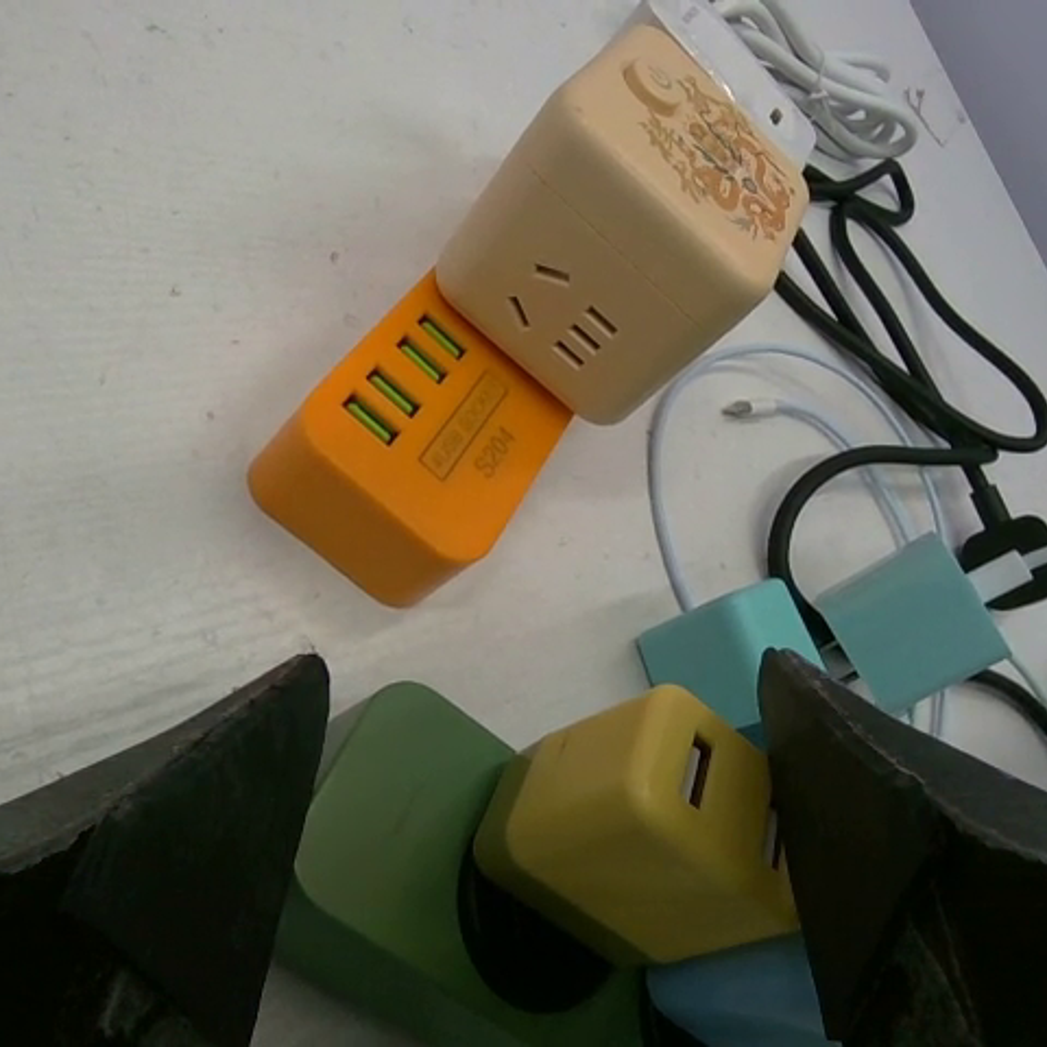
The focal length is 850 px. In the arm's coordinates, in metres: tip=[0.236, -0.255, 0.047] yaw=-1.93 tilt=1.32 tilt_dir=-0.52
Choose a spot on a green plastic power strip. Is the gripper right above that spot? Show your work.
Green plastic power strip: at (391, 851)
Where the gripper would land: (415, 725)
Error right in the image ≈ -0.016 m
Error up in the image ≈ -0.028 m
Image right, in the arm's axes = (cos(yaw), sin(yaw)) = (cos(-1.93), sin(-1.93)) = (-0.352, -0.936)
Image up, in the arm's axes = (-sin(yaw), cos(yaw)) = (0.936, -0.352)
Move = error right * image right + error up * image up = -0.016 * (-0.352, -0.936) + (-0.028) * (0.936, -0.352) = (-0.021, 0.025) m
Goal = tip + move = (0.236, -0.255) + (-0.021, 0.025) = (0.215, -0.230) m
Length of the move = sqrt((-0.021)^2 + 0.025^2) = 0.033 m
Lined up (within 0.02 m)? 0.033 >= 0.02, so no
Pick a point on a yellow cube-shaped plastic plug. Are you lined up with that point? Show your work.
Yellow cube-shaped plastic plug: at (631, 840)
Where the gripper would land: (415, 725)
Error right in the image ≈ 0.002 m
Error up in the image ≈ -0.029 m
Image right, in the arm's axes = (cos(yaw), sin(yaw)) = (cos(-1.93), sin(-1.93)) = (-0.352, -0.936)
Image up, in the arm's axes = (-sin(yaw), cos(yaw)) = (0.936, -0.352)
Move = error right * image right + error up * image up = 0.002 * (-0.352, -0.936) + (-0.029) * (0.936, -0.352) = (-0.028, 0.008) m
Goal = tip + move = (0.236, -0.255) + (-0.028, 0.008) = (0.208, -0.247) m
Length of the move = sqrt((-0.028)^2 + 0.008^2) = 0.029 m
Lined up (within 0.02 m)? 0.029 >= 0.02, so no
